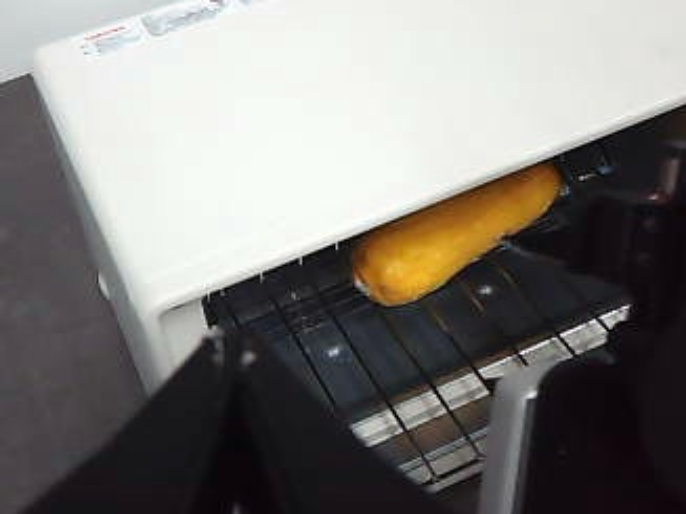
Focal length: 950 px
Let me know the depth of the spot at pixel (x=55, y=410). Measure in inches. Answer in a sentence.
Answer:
The spot at pixel (x=55, y=410) sits 22.7 inches from the camera.
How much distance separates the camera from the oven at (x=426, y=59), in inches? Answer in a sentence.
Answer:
The estimated depth of the oven at (x=426, y=59) from the camera is 17.5 inches.
